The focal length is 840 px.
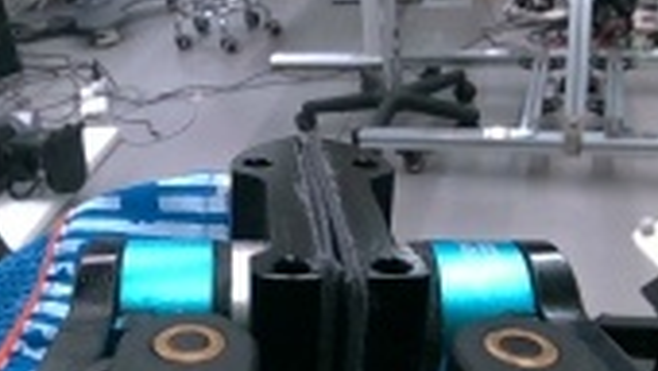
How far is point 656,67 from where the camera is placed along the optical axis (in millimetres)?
2397

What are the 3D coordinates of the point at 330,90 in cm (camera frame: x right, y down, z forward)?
(-0.2, -29.1, 260.0)

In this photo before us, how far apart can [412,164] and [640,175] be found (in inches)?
20.11

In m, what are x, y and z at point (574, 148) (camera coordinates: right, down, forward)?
(0.537, -0.082, 1.947)

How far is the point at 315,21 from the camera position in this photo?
10.619 feet

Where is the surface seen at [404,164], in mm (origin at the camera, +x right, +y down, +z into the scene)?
(179, -53, 2124)

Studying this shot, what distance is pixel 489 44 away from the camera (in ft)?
8.738

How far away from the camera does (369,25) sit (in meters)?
2.552

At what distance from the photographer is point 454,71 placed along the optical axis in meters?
2.421

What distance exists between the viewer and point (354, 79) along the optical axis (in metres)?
2.635

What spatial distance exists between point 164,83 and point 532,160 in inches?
51.44

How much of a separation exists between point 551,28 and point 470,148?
2.867 ft

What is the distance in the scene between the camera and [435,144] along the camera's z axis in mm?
2058

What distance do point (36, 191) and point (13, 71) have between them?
1235 mm

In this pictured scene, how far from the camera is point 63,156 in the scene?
2.093 meters

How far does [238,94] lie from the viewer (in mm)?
2643
